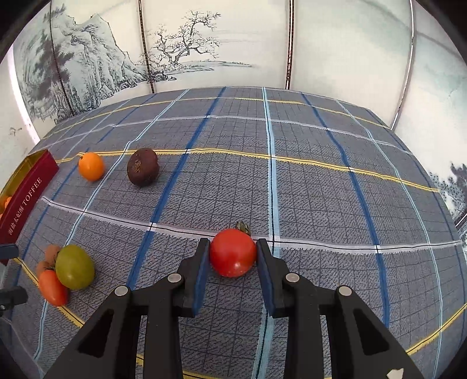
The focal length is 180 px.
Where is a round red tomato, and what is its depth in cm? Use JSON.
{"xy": [232, 250], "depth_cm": 10.2}
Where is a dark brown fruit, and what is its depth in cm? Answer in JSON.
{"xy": [141, 167], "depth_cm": 16.5}
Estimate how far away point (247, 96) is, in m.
0.358
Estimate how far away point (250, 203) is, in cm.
16.0
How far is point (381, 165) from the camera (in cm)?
19.8
